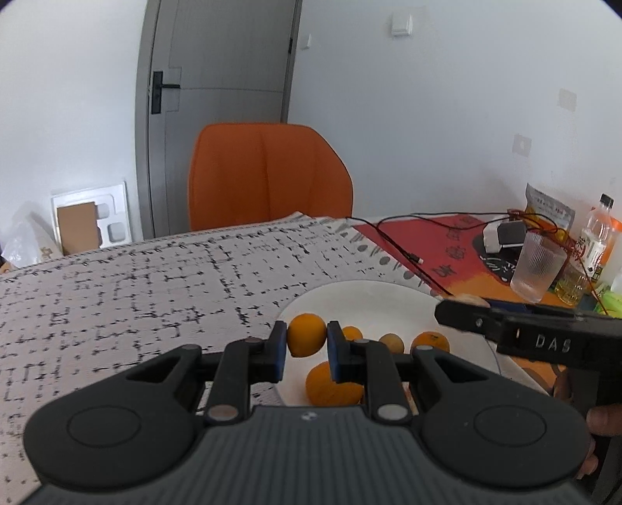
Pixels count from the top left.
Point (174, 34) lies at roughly 103.0 centimetres from the camera.
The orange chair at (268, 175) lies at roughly 75.4 centimetres from the camera.
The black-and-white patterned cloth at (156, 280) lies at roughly 31.8 centimetres from the camera.
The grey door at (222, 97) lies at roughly 136.1 centimetres from the camera.
